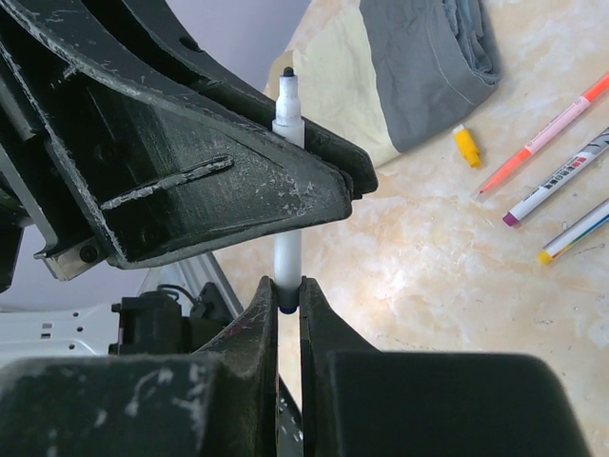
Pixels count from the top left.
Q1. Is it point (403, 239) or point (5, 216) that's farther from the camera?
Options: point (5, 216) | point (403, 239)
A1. point (403, 239)

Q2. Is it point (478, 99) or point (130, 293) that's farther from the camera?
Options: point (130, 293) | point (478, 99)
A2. point (130, 293)

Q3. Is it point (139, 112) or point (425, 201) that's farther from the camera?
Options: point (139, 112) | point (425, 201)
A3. point (425, 201)

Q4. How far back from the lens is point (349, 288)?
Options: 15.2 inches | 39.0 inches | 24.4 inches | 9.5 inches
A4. 15.2 inches

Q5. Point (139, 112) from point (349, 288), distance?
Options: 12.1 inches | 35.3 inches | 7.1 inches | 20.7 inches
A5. 12.1 inches

